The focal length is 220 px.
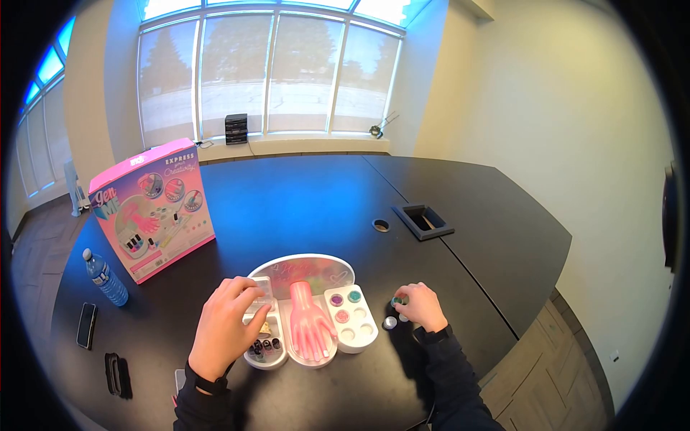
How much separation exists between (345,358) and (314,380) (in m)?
0.08

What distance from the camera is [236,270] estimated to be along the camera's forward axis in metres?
0.56

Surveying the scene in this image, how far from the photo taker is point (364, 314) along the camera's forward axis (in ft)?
1.50

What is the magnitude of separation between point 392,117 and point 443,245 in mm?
2509

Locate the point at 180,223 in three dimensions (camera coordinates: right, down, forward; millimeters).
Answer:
(-428, 16, 469)

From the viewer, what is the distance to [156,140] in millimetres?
1872

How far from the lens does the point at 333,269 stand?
1.727 feet

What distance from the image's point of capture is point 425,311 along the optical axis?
416 mm

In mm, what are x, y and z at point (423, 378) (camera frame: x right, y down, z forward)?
(180, 360, 372)

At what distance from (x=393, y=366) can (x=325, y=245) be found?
392 millimetres

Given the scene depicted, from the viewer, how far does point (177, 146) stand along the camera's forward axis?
0.39 m

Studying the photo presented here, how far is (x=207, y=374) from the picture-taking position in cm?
18.9

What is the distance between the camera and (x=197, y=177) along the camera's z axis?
470 millimetres

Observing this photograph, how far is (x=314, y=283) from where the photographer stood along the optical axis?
1.665 feet

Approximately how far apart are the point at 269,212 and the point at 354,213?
31.2 centimetres

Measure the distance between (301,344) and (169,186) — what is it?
18.22 inches

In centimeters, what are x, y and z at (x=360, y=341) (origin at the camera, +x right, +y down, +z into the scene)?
(3.7, 26.0, 40.9)
